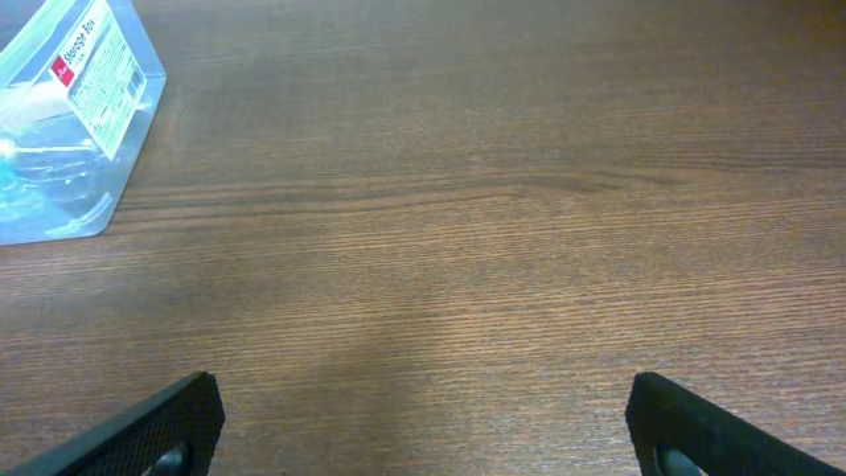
Prompt: Determine the axial distance between the fingertips and the printed label at (95, 66). (Unit: cm)
Response: 18.4

Prompt: Calculate the end-effector-frame translation, excluding approach, that aligns the gripper with the printed label at (95, 66). (Unit: cm)
Response: 18.4 to the left, then 5.9 up

